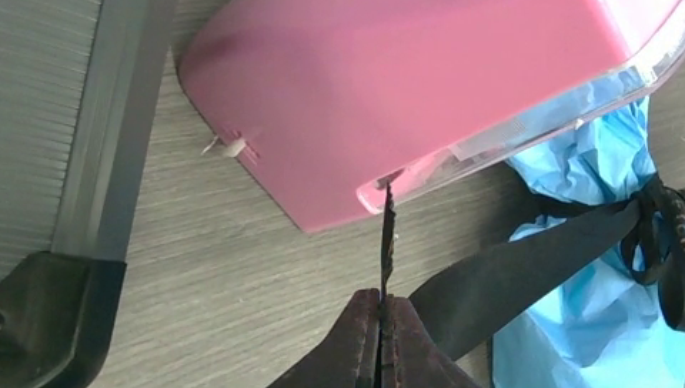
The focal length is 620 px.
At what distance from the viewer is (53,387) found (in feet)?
0.569

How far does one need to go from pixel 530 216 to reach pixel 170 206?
0.233 meters

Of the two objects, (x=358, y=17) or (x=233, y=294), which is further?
(x=233, y=294)

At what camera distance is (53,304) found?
6.76 inches

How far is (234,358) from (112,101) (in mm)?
161

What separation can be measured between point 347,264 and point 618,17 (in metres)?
0.214

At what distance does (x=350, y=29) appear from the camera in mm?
198

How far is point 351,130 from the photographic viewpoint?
23.2cm

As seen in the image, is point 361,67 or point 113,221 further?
point 361,67

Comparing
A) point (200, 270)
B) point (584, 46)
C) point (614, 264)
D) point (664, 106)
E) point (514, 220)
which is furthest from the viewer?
point (664, 106)

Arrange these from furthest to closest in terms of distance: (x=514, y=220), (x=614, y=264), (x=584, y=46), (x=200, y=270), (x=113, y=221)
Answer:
(x=514, y=220)
(x=614, y=264)
(x=200, y=270)
(x=113, y=221)
(x=584, y=46)

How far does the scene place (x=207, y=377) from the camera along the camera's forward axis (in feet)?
0.966

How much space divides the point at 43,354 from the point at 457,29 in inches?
5.66

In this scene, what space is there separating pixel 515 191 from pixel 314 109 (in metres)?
0.206

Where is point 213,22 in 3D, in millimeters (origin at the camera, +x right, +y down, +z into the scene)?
(-56, -75, 278)

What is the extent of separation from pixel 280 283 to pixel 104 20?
0.551ft

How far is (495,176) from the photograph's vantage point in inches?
15.36

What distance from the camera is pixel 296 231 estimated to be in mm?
319

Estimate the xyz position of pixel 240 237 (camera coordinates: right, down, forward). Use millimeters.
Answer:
(-49, 22, 305)

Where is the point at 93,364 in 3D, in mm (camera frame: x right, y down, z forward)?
(-73, 50, 184)

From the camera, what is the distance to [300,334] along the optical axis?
0.318 meters

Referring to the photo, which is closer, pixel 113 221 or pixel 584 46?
pixel 584 46

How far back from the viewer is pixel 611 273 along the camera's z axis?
0.336 m
